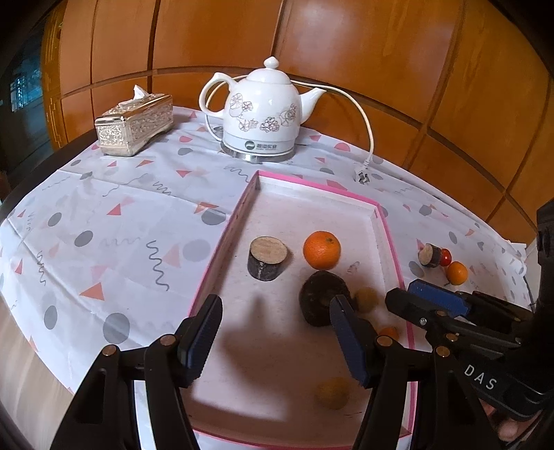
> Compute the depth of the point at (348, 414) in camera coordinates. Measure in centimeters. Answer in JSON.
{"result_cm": 12.3}
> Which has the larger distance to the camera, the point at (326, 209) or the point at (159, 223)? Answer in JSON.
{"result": "point at (326, 209)"}
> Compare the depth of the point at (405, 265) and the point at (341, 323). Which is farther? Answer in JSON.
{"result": "point at (405, 265)"}
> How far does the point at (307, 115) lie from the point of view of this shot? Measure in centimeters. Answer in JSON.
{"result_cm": 35.5}
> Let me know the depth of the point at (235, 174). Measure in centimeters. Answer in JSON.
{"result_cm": 31.6}
